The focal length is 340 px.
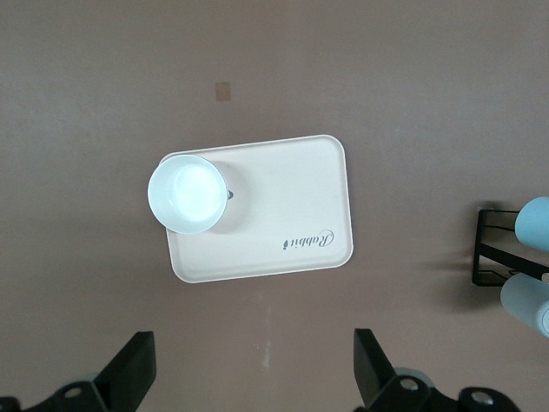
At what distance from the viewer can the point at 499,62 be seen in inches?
20.86

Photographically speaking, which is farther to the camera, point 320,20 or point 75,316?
point 75,316

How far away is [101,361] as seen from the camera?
597 millimetres

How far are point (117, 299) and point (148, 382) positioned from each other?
49.9 centimetres

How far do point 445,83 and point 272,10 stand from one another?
0.298 metres

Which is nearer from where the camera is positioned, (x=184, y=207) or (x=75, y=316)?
(x=184, y=207)

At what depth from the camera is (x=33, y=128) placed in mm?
553

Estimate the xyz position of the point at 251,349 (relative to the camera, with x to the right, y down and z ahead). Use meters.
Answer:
(-0.040, 0.254, 0.590)

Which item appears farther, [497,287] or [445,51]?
[497,287]

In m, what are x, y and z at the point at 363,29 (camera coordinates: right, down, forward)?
(0.140, -0.278, 0.527)

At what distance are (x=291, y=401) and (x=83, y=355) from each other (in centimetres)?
38.1

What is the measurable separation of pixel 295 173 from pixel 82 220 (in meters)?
0.368

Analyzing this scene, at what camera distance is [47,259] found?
57.7cm

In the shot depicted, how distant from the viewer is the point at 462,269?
569 mm

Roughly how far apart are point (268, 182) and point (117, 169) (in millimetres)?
252

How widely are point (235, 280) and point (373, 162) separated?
1.000 ft

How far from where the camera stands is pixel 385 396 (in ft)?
0.325

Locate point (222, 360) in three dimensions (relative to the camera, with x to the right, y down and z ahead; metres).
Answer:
(-0.092, 0.274, 0.593)

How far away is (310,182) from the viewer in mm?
554

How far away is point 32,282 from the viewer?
0.582 metres

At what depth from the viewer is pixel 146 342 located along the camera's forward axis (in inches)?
5.53
